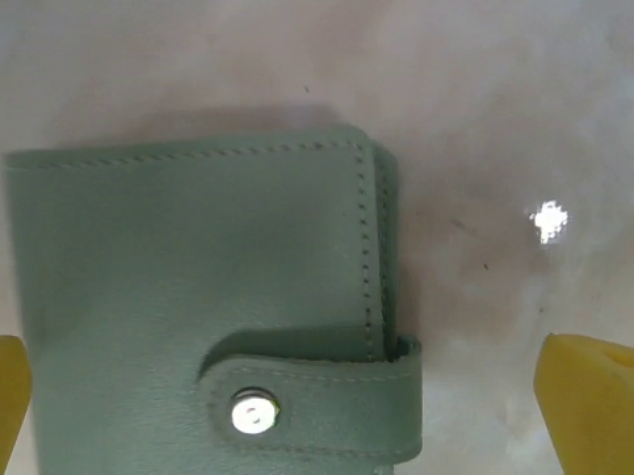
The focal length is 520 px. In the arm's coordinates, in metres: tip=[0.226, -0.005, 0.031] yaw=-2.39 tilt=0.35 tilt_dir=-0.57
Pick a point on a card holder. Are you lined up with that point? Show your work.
Card holder: pixel (208, 281)
Spot straight below the gripper: (286, 341)
Error right in the picture ~ -0.016 m
Error up in the picture ~ 0.012 m
Picture right, in the arm's axes = (cos(yaw), sin(yaw)) = (cos(-2.39), sin(-2.39)) = (-0.731, -0.683)
Picture up, in the arm's axes = (-sin(yaw), cos(yaw)) = (0.683, -0.731)
Move = error right * picture right + error up * picture up = -0.016 * (-0.731, -0.683) + 0.012 * (0.683, -0.731) = (0.020, 0.002) m
New position = tip + move = (0.226, -0.005) + (0.020, 0.002) = (0.246, -0.003) m
Distance to move = sqrt(0.020**2 + 0.002**2) = 0.02010 m
Lined up (within 0.02 m)? 0.02010 >= 0.02, so no
